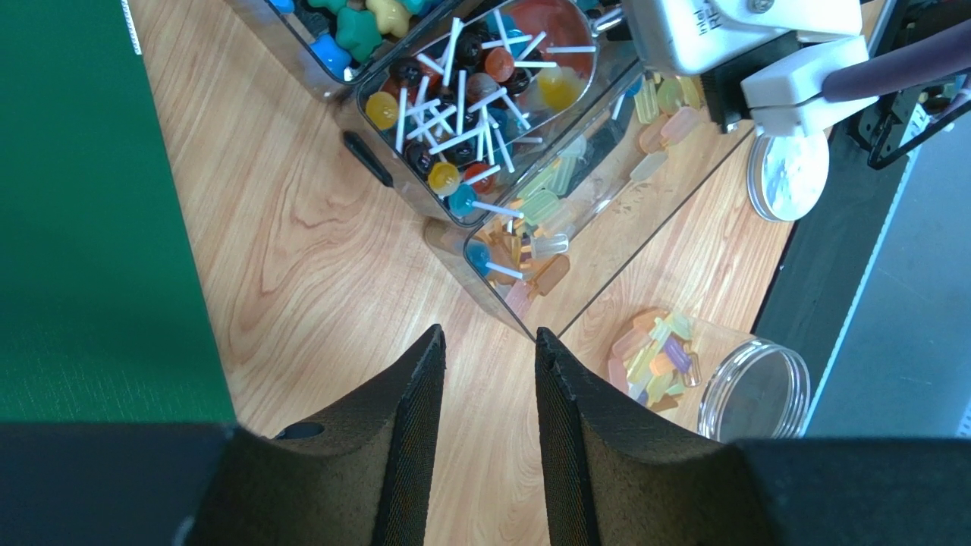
Looking down the gripper's axis, how far ahead of the tips is the green notebook seen at (109, 357)? Answer in centimetres. 3.2
The jar seen at (719, 380) closer than 41 cm to the fingertips? Yes or no? yes
Give me the side offset to the green notebook seen at (109, 357), measured from the fingertips. Answer in centimetres. Count right as positive. -17.5
